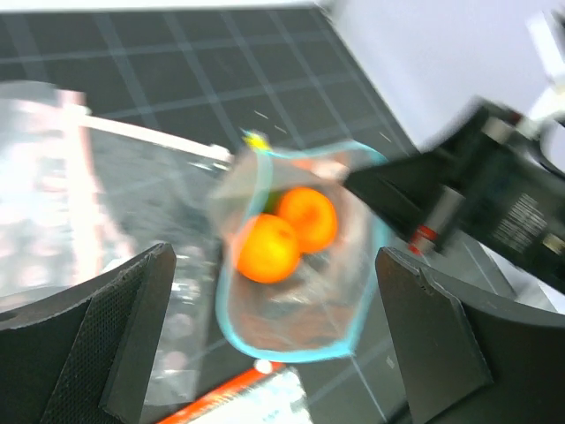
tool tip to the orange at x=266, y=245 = 225 millimetres
